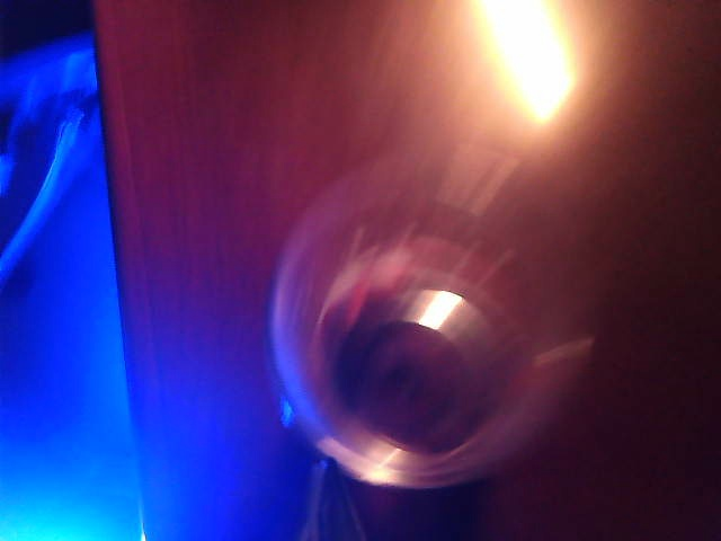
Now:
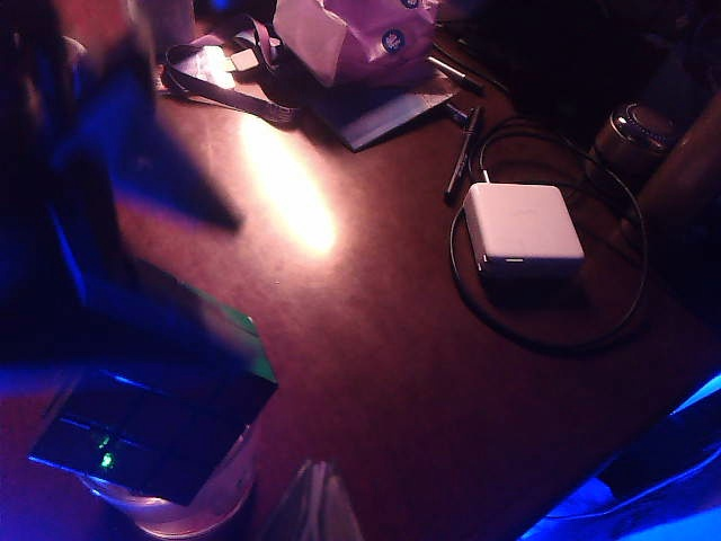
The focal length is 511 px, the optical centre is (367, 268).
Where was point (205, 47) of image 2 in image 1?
out of view
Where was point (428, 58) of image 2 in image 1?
out of view
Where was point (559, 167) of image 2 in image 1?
out of view
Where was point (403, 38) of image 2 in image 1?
out of view
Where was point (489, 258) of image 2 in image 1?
out of view
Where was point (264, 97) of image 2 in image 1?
out of view
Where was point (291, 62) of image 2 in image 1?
out of view
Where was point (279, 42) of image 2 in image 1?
out of view
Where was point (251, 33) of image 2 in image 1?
out of view
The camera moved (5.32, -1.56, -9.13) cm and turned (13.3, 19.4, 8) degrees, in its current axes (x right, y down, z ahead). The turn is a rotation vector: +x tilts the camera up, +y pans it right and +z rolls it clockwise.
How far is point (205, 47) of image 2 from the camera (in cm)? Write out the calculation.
Match in image 1: out of view, so can't triangulate
Depth: about 50.8 cm
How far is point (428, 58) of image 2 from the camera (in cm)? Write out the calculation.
Match in image 1: out of view, so can't triangulate
Depth: about 54.8 cm
